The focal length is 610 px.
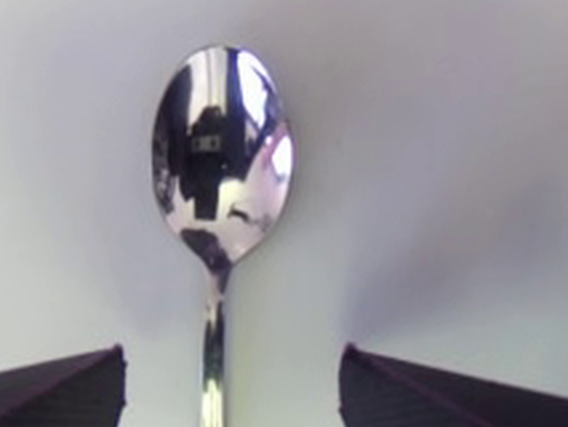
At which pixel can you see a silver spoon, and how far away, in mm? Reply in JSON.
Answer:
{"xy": [209, 300], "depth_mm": 126}

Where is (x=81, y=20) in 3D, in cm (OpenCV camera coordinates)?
(-4.6, -4.4, 12.9)

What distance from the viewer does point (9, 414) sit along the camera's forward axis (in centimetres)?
7.0

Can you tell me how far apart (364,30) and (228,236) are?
0.177 ft

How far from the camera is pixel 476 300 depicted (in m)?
0.13

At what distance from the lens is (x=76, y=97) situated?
128 mm

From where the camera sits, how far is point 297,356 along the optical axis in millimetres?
127

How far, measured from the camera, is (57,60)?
0.13m

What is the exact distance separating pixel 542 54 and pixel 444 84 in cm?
2.6

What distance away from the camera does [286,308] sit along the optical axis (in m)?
0.13

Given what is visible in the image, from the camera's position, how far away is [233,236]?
4.83 inches

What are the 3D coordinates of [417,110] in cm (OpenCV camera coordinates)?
(2.9, -2.2, 12.9)

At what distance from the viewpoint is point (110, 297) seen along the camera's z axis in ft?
0.42

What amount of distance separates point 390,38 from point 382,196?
0.114 feet

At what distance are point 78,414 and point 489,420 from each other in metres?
0.07
